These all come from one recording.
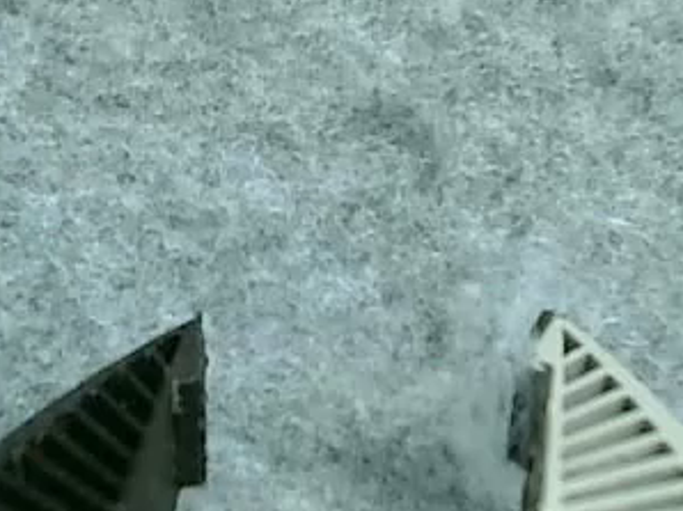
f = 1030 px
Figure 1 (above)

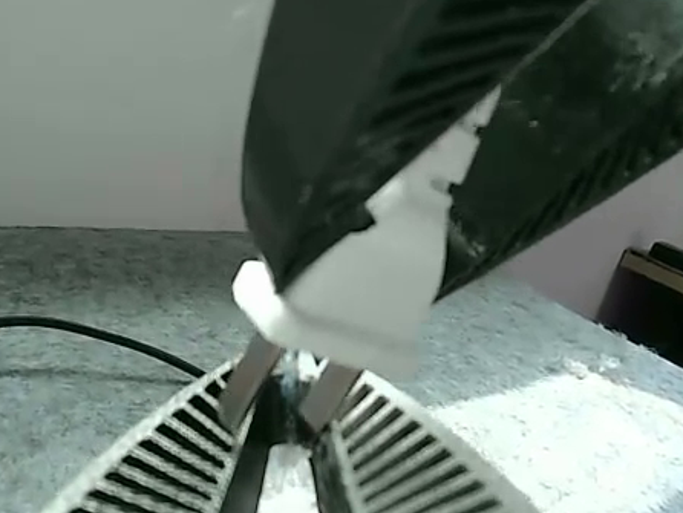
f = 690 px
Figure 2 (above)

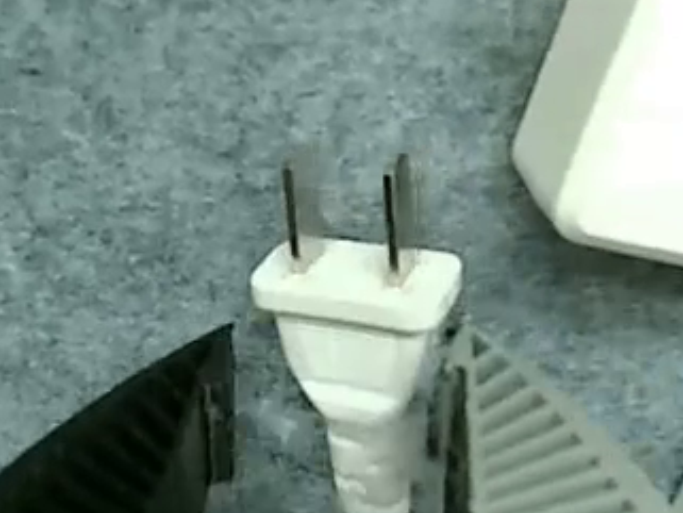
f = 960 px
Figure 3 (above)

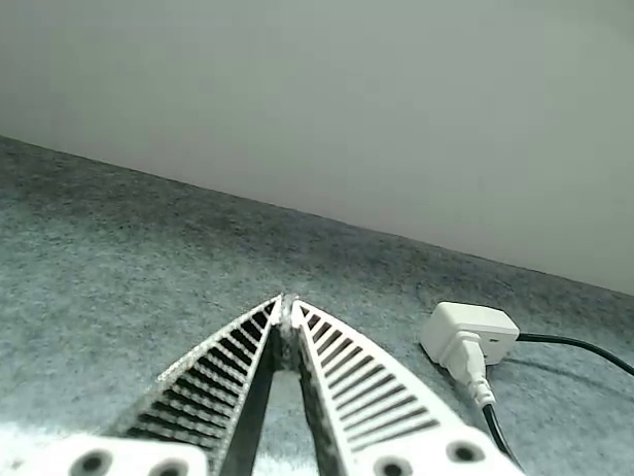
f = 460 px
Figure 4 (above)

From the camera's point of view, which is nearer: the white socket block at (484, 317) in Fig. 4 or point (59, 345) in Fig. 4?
Point (59, 345) in Fig. 4
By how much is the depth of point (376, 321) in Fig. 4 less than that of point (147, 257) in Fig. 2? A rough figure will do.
0.14 m
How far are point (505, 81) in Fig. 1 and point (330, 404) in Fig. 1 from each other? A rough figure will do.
Around 0.05 m
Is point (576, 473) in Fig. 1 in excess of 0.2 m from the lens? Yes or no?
No
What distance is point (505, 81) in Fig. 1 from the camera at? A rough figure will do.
Around 0.13 m
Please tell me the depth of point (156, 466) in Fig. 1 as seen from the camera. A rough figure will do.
Around 0.11 m
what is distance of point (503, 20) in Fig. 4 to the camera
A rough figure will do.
Around 0.33 m
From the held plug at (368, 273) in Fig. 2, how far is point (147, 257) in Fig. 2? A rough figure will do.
Around 0.34 m
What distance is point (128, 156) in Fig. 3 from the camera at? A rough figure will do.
Around 0.13 m
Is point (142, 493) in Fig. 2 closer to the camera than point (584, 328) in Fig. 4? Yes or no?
Yes
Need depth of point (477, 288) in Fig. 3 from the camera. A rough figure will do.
Around 0.14 m
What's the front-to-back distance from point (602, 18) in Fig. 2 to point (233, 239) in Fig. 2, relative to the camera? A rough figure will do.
Around 0.39 m
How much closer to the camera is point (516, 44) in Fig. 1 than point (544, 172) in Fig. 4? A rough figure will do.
0.25 m
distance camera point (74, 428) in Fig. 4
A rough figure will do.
Around 0.15 m
